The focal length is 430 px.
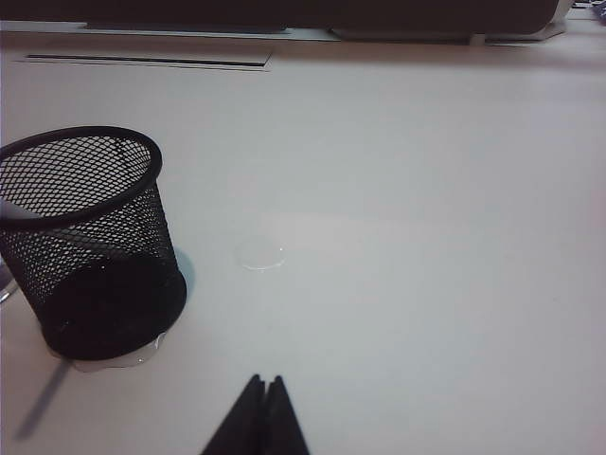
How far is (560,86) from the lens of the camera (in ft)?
1.888

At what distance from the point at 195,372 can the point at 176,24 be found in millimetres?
683

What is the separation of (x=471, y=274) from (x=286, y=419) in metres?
0.240

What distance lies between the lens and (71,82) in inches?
22.69

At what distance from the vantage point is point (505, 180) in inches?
15.33

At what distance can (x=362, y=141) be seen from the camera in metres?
0.448

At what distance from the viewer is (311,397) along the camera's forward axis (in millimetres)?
222

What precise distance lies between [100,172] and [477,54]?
626mm

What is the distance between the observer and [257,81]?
586 millimetres

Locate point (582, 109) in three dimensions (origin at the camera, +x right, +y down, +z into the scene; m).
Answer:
(0.327, -0.139, 0.515)

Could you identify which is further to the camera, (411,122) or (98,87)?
(98,87)

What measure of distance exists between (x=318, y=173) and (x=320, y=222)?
0.074 metres

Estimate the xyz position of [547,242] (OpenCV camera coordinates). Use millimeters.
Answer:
(178, 12, 321)

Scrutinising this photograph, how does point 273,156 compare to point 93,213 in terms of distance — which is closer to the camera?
point 93,213

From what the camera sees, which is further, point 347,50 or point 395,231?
point 347,50

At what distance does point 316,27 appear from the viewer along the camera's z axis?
28.56 inches

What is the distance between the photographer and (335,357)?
0.241 metres

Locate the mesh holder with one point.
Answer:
[90,238]
